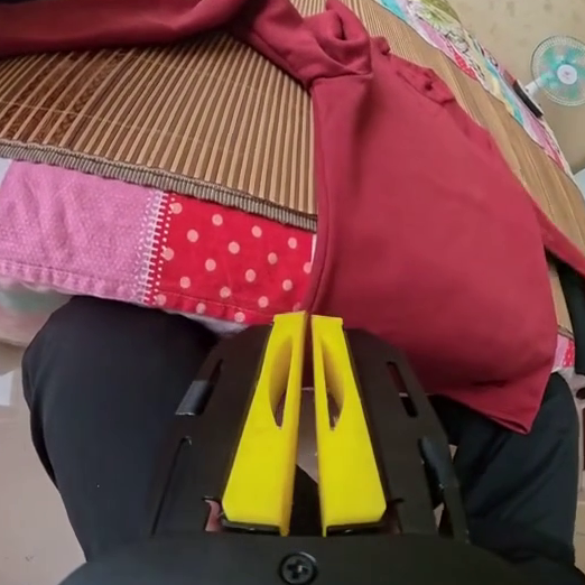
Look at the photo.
camera range gap the point at (419, 347) over the point at (133, 477) (centimetres): 19.0
camera range gap the point at (494, 437) over the point at (179, 254) (centimetres): 23.1
camera range gap the point at (156, 325) over the point at (157, 383) (centimetres): 3.7
camera depth of the point at (43, 261) (centimetres): 19.6
direct distance the point at (494, 437)–the point at (43, 261) (centimetres): 68.2
